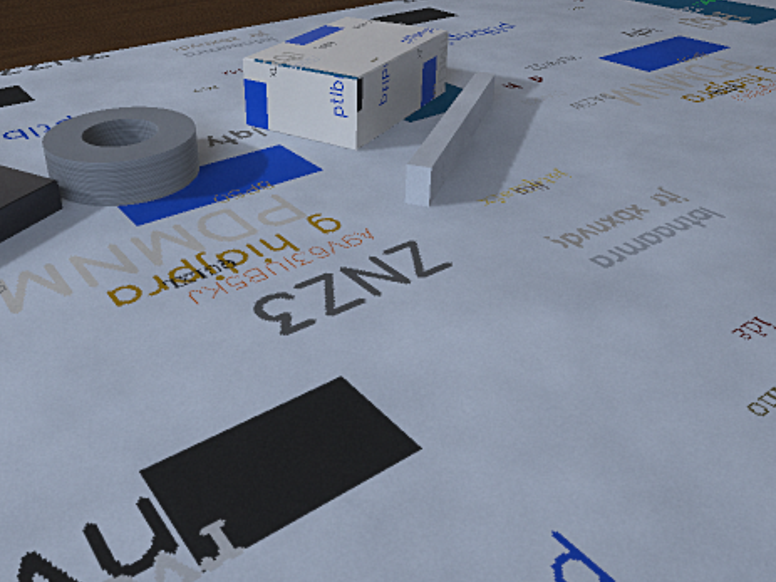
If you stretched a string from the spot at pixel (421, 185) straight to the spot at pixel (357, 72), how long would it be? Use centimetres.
7

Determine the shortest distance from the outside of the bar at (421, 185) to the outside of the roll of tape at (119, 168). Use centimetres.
9

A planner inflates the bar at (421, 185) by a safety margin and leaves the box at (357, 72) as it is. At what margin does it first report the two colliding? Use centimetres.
2

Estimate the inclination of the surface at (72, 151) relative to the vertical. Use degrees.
88

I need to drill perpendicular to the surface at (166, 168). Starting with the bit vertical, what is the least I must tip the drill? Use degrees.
90

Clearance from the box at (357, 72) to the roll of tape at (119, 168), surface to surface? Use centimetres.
4

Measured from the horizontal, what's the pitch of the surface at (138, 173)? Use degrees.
90

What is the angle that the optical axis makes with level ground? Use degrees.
33

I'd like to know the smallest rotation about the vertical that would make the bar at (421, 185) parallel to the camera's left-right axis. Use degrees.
72

